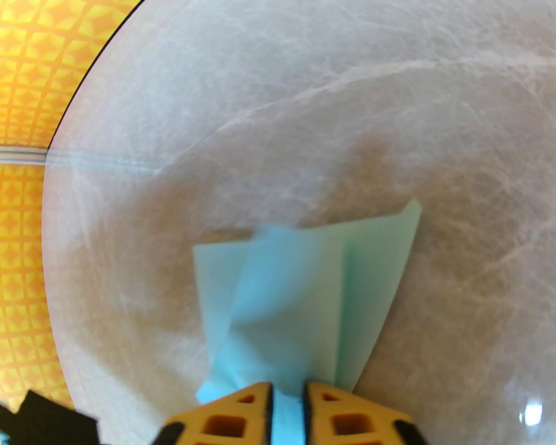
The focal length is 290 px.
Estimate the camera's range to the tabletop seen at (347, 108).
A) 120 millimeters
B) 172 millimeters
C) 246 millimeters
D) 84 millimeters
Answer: D) 84 millimeters
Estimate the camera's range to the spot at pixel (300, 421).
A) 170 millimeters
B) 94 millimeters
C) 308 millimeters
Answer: B) 94 millimeters
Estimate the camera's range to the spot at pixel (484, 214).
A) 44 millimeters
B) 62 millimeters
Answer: B) 62 millimeters
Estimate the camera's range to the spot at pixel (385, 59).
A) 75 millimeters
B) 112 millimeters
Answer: A) 75 millimeters
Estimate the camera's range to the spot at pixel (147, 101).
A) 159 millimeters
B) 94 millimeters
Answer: A) 159 millimeters
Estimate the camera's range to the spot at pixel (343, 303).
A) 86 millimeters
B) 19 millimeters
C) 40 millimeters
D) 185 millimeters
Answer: A) 86 millimeters
